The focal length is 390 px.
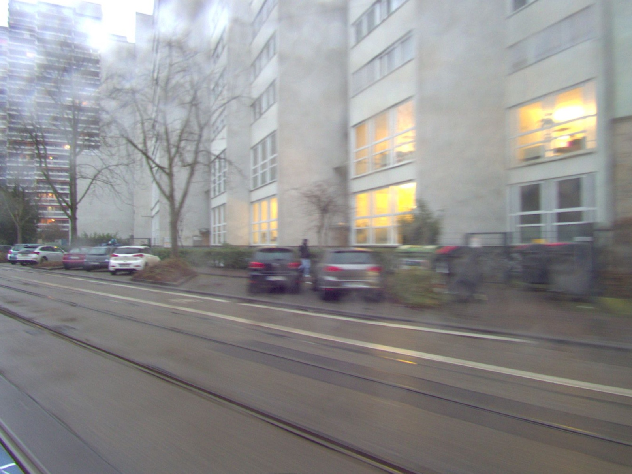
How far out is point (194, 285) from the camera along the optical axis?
15.1m

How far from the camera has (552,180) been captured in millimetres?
18108

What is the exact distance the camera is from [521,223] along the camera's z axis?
20055 mm

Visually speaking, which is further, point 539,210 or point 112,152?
point 112,152

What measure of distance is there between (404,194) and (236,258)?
34.5ft

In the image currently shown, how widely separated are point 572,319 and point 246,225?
843 inches

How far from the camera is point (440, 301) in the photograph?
31.8ft

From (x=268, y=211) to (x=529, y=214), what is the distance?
1383 cm

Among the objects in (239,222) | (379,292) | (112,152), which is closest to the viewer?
(379,292)

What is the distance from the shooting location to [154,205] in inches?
1498

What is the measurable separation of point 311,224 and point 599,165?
13580mm

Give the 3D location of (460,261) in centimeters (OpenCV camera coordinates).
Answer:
(361, 59, 1018)

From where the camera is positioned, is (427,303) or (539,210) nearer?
(427,303)

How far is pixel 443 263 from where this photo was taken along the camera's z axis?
10.4 metres

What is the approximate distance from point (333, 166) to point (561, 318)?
1707 cm

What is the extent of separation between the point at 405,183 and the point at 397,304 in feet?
30.4

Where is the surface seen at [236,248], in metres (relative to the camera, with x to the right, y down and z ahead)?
(-5.48, 0.74, 26.72)

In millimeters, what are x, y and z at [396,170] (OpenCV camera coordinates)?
(3757, -3074, 18925)

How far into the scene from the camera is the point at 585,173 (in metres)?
16.9

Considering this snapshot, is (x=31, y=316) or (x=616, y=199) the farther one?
(x=616, y=199)

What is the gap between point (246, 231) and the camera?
1063 inches

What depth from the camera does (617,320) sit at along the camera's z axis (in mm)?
8337

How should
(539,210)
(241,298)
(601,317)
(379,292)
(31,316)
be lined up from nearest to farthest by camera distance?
(31,316), (601,317), (379,292), (241,298), (539,210)
